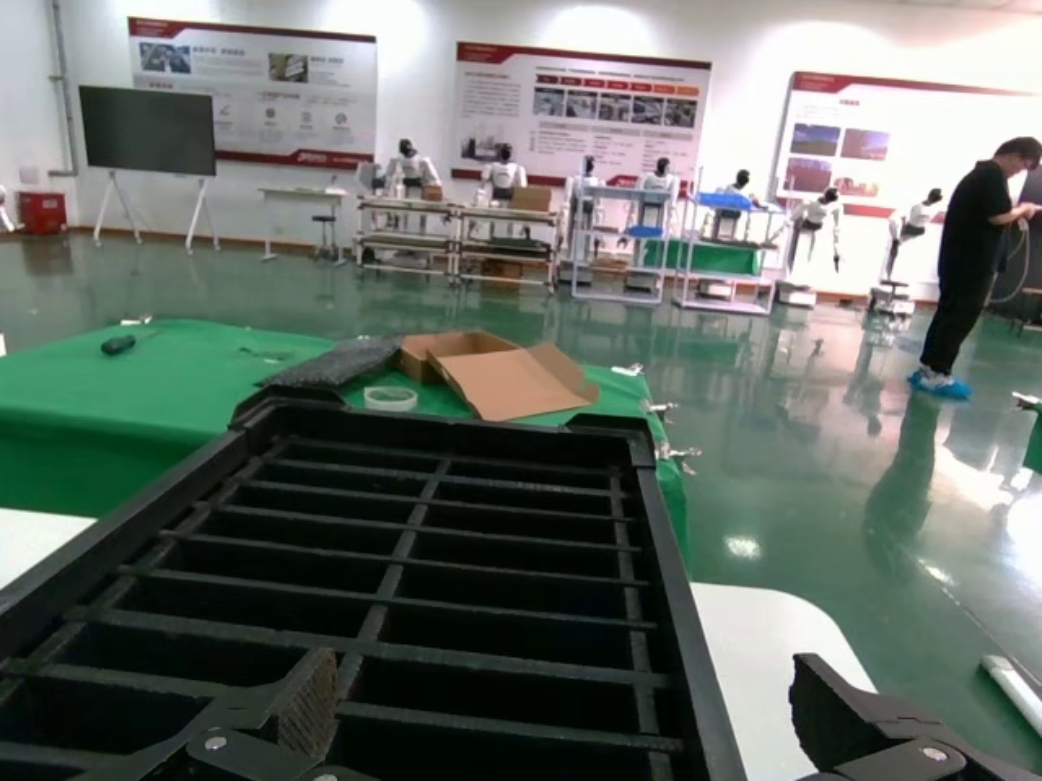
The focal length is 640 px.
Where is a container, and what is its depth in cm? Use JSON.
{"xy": [455, 554], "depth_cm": 41.1}
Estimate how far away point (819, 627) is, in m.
0.575
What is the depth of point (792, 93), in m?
6.401
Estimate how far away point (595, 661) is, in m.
0.335
